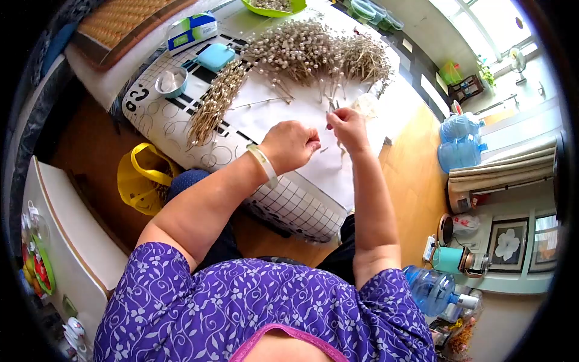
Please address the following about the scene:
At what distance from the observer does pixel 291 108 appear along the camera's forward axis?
1.372ft

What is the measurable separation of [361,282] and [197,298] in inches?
10.22

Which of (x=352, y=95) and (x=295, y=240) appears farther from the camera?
(x=295, y=240)

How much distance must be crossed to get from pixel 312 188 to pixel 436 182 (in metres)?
1.37

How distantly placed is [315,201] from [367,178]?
132 millimetres

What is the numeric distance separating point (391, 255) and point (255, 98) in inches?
17.00

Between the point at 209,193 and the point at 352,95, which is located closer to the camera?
the point at 209,193

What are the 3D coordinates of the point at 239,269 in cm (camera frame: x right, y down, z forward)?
(-6.6, 12.8, 23.2)

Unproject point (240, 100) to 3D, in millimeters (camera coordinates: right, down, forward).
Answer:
(-105, -179, 392)

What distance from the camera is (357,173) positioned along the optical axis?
13.11 inches

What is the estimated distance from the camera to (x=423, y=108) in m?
1.19

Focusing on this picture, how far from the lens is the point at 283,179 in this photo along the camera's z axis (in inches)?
15.25

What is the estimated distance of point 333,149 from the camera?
1.410 ft

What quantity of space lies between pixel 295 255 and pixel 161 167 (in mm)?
688

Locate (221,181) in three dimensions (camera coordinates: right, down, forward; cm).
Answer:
(-8.8, 0.5, 24.3)

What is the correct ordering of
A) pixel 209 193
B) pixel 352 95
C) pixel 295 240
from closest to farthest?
pixel 209 193
pixel 352 95
pixel 295 240

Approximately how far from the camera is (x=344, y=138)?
327 millimetres

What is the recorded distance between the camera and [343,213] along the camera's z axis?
1.392 ft

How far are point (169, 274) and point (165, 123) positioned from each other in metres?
0.33

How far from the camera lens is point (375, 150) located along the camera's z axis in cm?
94.2

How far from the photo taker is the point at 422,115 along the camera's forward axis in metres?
1.16

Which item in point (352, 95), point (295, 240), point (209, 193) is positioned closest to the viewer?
point (209, 193)
